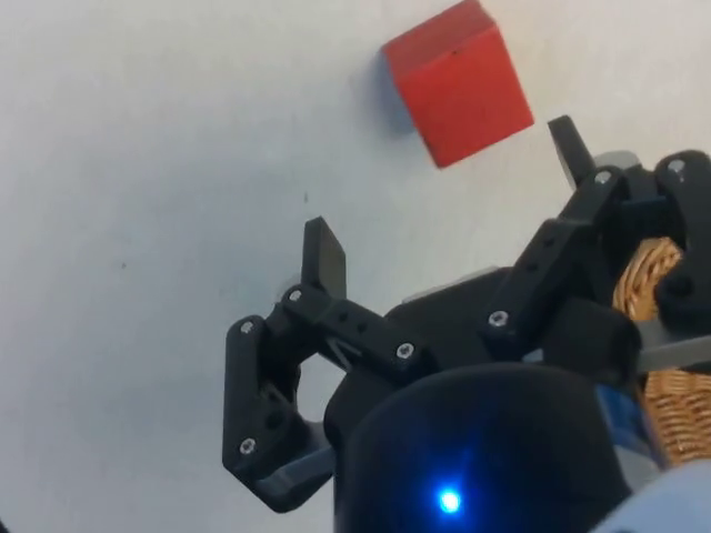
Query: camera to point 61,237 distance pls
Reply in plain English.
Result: I'd say 38.4 centimeters.
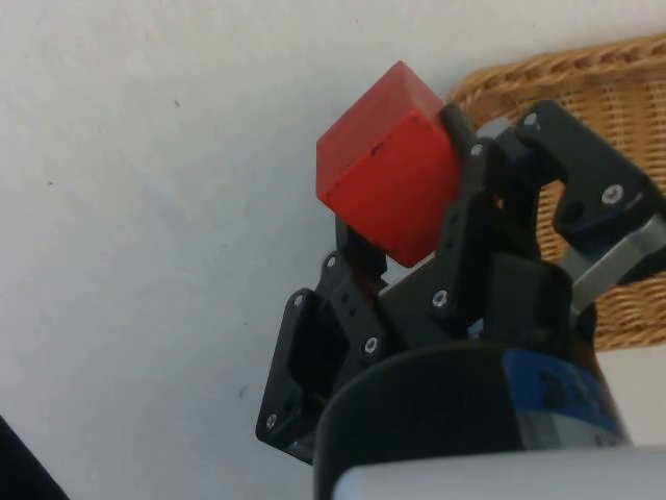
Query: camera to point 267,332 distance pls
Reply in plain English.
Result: I'd say 50.0 centimeters.
